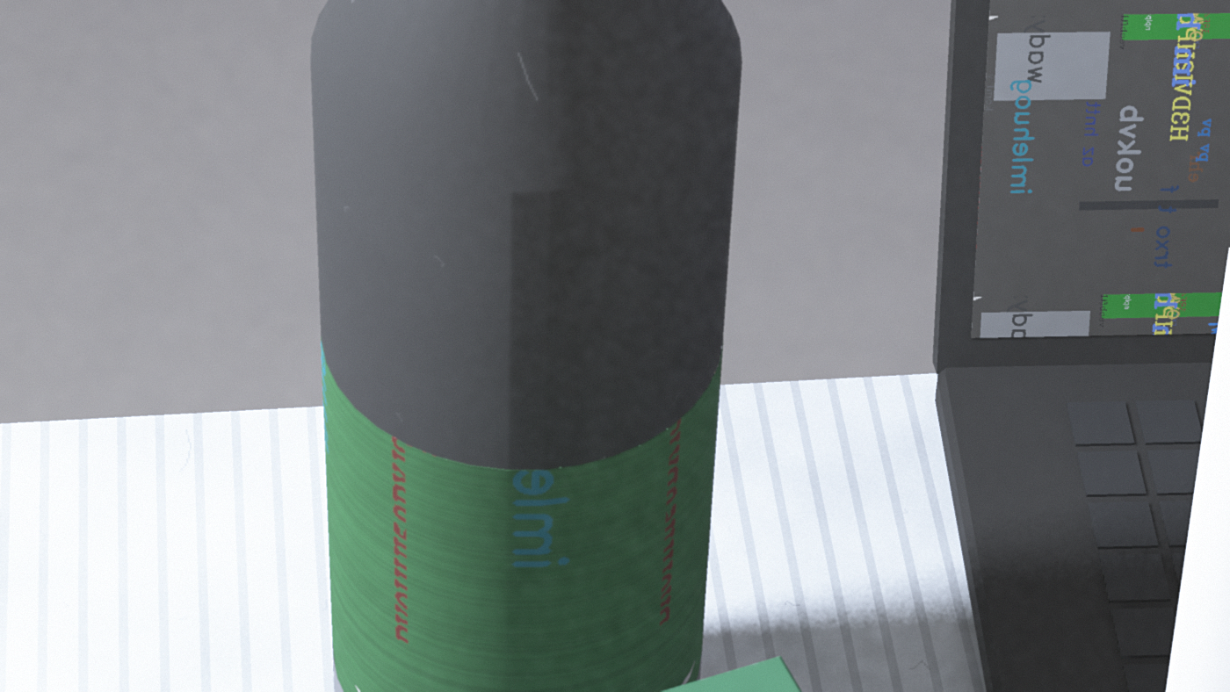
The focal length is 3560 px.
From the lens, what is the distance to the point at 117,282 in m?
2.092

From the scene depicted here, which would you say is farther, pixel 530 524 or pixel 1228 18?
pixel 1228 18

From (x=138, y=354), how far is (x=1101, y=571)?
1.193 m

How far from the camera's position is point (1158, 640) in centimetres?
90.7

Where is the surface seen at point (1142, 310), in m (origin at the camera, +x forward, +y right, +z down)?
(0.975, 0.145, -0.010)

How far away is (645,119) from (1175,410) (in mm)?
314

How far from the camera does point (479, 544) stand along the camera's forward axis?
0.763 metres

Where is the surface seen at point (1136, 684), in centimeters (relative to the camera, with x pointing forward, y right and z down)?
(89.6, 13.1, 8.5)

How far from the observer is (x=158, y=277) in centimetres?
209.6

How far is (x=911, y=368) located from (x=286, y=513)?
1.138 m

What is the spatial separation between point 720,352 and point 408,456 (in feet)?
0.241

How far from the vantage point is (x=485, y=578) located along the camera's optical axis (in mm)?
770

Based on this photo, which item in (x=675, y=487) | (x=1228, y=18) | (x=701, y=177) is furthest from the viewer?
(x=1228, y=18)

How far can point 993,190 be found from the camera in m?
0.957

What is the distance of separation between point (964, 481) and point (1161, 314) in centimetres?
7.8

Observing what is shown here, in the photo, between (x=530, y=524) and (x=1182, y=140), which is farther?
(x=1182, y=140)

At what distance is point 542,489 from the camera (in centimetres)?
75.1

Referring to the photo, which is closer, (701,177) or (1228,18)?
(701,177)

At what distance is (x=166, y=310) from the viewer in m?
2.075

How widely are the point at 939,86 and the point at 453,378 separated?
1543 mm

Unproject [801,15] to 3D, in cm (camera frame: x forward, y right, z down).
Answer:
(229.5, 12.0, -21.3)

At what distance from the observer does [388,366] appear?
73.9 centimetres

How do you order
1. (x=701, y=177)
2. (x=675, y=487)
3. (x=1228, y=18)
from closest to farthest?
(x=701, y=177), (x=675, y=487), (x=1228, y=18)
